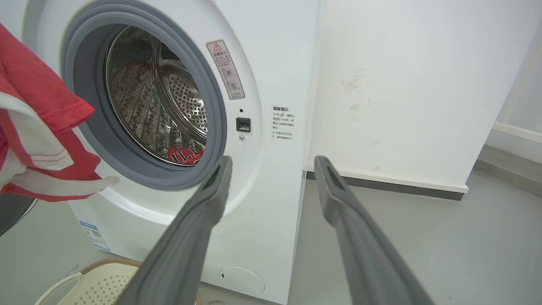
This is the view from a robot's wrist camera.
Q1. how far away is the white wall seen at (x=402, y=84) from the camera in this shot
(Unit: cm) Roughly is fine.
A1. ~75 centimeters

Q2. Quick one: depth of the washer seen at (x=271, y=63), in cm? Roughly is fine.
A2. ~26 centimeters

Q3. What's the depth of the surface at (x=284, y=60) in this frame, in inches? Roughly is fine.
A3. ~10 inches

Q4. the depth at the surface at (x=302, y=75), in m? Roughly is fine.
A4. ~0.26 meters

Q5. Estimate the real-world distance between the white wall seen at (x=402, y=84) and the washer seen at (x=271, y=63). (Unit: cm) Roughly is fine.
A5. ~70 centimeters

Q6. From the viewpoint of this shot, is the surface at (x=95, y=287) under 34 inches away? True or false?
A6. True

